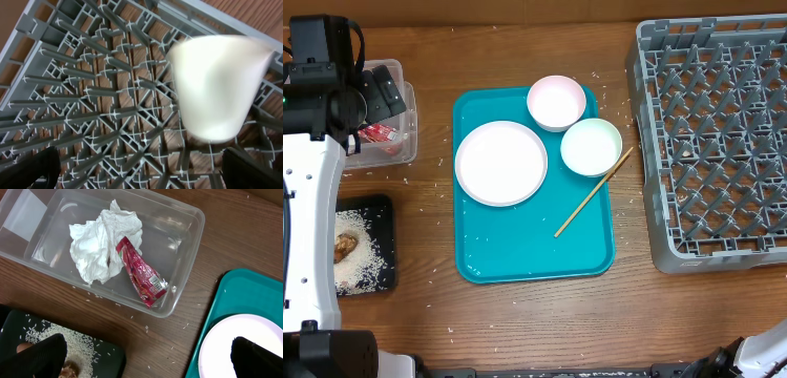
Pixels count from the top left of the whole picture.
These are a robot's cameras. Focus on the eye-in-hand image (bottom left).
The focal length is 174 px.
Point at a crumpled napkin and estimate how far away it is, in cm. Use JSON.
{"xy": [103, 247], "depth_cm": 34.7}
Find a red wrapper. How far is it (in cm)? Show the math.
Position in the image: (141, 276)
Edge pixels: (116, 248), (159, 298)
Size in the image = √((159 - 116)² + (298 - 248)²) = 66 px
Actual size ≈ 12.9 cm
Distance = focal length · actual size / size in the image = 174 · 12.9 / 66 = 34.0 cm
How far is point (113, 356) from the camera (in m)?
0.34
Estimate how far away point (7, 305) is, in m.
0.36
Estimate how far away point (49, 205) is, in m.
0.37
